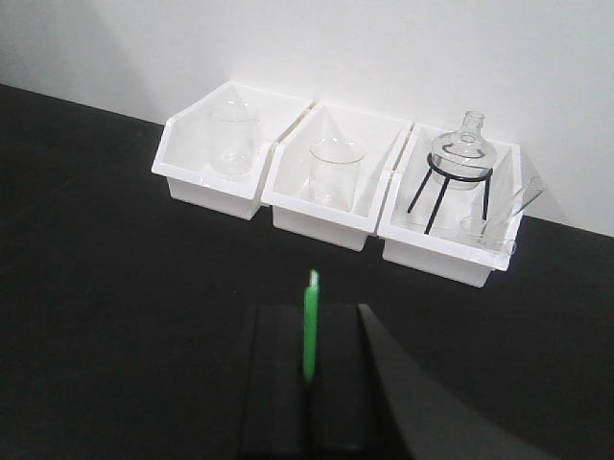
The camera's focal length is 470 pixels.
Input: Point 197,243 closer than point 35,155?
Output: yes
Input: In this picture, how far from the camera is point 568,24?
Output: 60.5 cm from the camera.
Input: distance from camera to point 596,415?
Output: I'd estimate 46.2 cm.
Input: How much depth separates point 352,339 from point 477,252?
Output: Roughly 45.0 cm.
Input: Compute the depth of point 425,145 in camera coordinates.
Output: Close to 71.5 cm.
